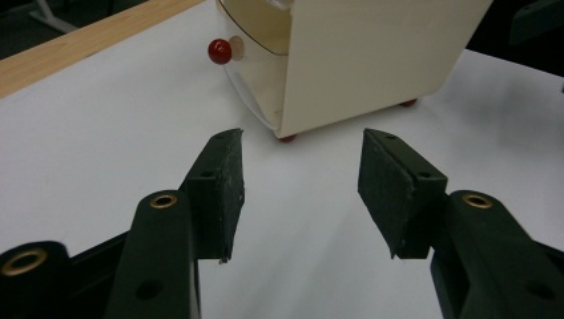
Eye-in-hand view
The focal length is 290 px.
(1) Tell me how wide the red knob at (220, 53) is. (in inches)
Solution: 0.6
